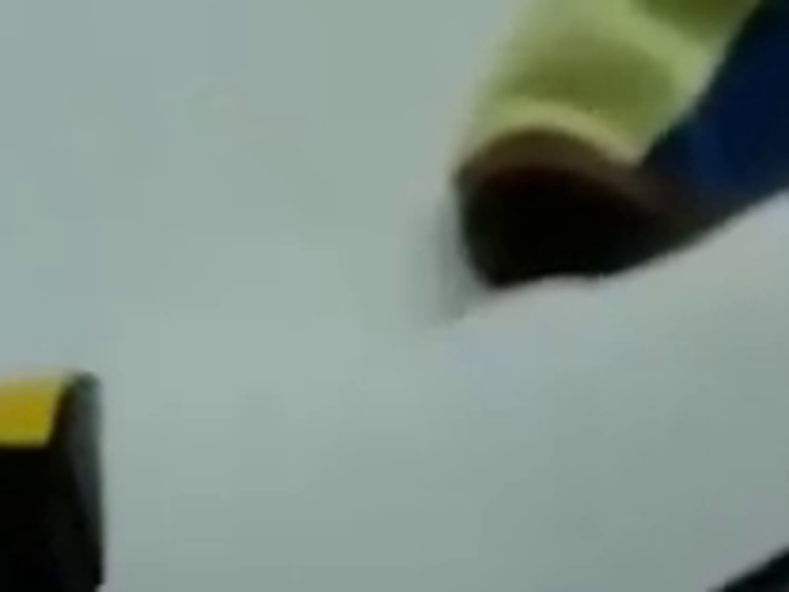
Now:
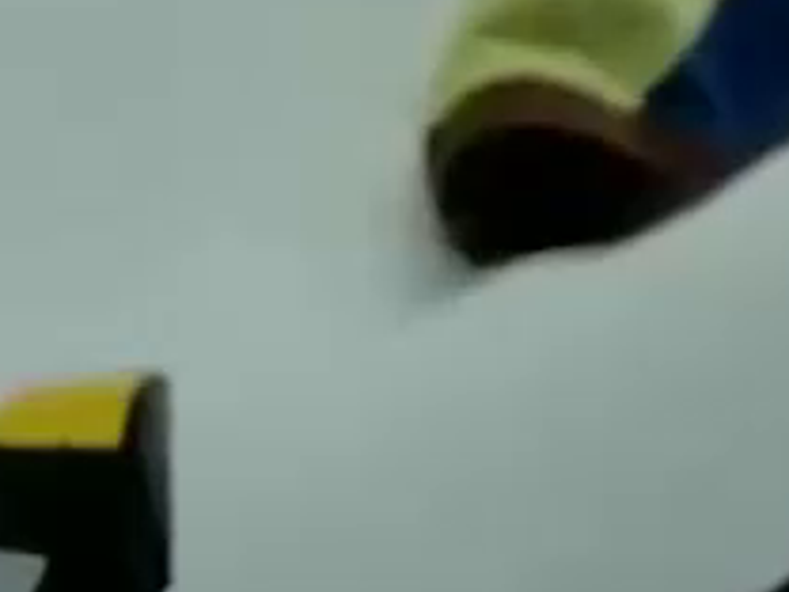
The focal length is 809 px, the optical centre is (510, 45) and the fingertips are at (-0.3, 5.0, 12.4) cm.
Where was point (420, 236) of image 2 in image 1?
[447, 262]
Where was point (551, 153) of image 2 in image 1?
[562, 195]
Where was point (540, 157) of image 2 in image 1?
[551, 198]
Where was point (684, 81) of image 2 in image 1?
[682, 139]
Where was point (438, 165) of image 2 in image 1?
[464, 200]
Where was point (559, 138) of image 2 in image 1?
[569, 182]
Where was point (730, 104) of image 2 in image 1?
[722, 160]
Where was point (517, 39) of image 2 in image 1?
[538, 95]
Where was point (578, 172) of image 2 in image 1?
[583, 214]
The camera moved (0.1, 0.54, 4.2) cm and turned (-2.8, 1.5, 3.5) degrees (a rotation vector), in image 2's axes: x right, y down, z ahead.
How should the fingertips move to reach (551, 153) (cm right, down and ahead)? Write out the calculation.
Match in image 1: (562, 195)
Lens distortion: small
With the camera's turn undone = (562, 195) rotated by (2.8, -1.5, -3.5) degrees = (548, 152)
Shift in x = 548 - 551 = -3 px, too small to triangulate
Depth ≈ 26.7 cm
Right of the camera = (x - centre x) × depth / focal length = (551 - 510) × 26.7 / 809 = 1.4 cm
Down from the camera = (y - centre y) × depth / focal length = (153 - 45) × 26.7 / 809 = 3.6 cm
From the fingertips = (right, down, depth) - fingertips = (1.4, 3.6, 26.7) - (-0.3, 5.0, 12.4) = (1.7, -1.4, 14.3) cm
Between the fingers? no
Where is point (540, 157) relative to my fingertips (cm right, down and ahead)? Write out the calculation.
Match in image 1: (551, 198)
Lens distortion: small
With the camera's turn undone = (551, 198) rotated by (2.8, -1.5, -3.5) degrees = (538, 155)
Shift in x = 538 - 540 = -2 px, too small to triangulate
Depth ≈ 26.6 cm
Right of the camera = (x - centre x) × depth / focal length = (540 - 510) × 26.6 / 809 = 1.0 cm
Down from the camera = (y - centre y) × depth / focal length = (157 - 45) × 26.6 / 809 = 3.7 cm
From the fingertips = (right, down, depth) - fingertips = (1.0, 3.7, 26.6) - (-0.3, 5.0, 12.4) = (1.3, -1.3, 14.2) cm
Between the fingers? no
